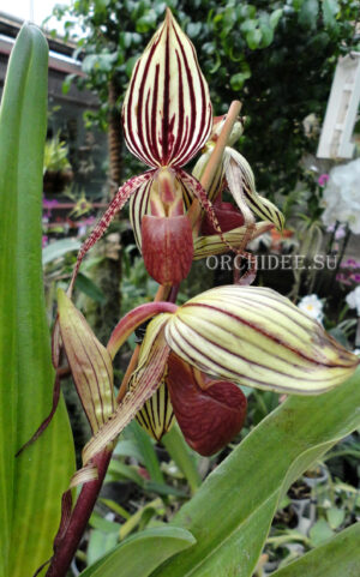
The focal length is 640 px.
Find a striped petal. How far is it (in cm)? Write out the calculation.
Position in the image: (167, 101)
Edges: (162, 166), (169, 11)
Apparent size = √((169 - 162)² + (166 - 11)²) = 155 px
True size ≈ 5.3 cm
Distance = focal length × true size / apparent size = 640 × 5.3 / 155 = 21.9 cm
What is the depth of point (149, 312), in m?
0.220
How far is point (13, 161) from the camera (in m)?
0.232
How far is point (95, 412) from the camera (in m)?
0.219
